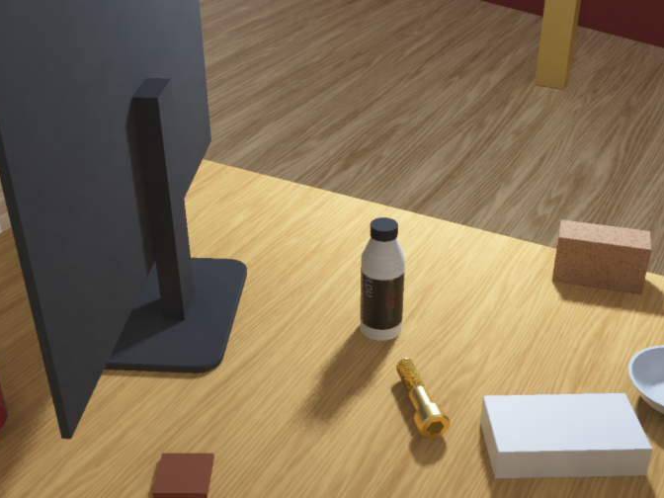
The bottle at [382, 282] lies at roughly 35in from the camera.
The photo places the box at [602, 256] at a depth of 39in.
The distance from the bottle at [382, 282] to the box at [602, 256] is 11in.
